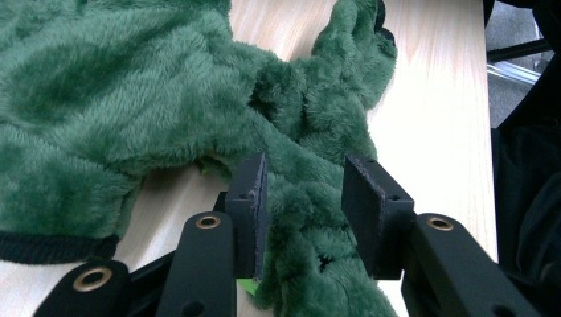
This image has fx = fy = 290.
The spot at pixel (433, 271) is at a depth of 58 millimetres.
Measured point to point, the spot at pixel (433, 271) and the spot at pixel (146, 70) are 133 millimetres apart.
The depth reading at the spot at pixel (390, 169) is 182 millimetres.
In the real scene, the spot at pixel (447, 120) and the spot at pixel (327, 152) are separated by 111 millimetres, point to point.
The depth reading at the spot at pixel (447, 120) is 206 millimetres.
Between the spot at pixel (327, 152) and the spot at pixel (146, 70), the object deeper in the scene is the spot at pixel (327, 152).
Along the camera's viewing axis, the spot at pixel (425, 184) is 181 millimetres out.
